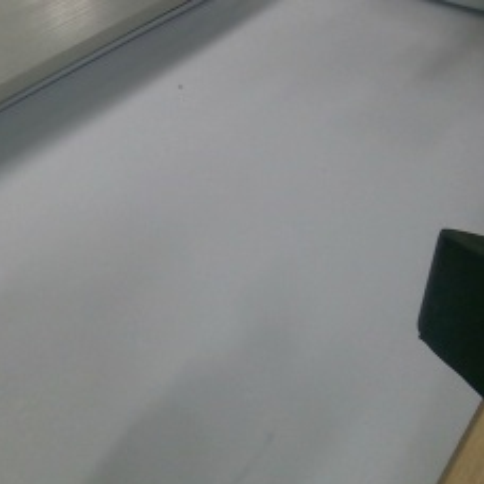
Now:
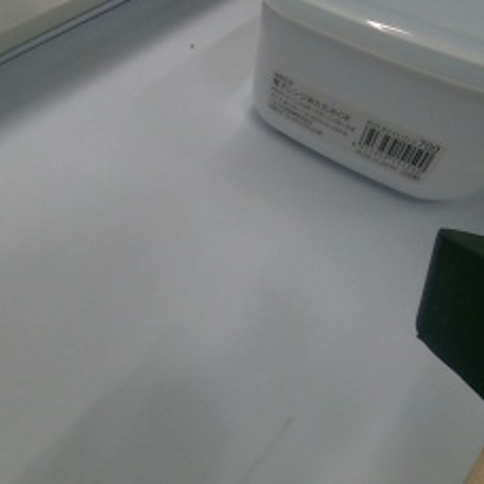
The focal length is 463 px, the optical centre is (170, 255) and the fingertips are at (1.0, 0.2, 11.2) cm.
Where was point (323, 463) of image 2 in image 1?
[306, 472]
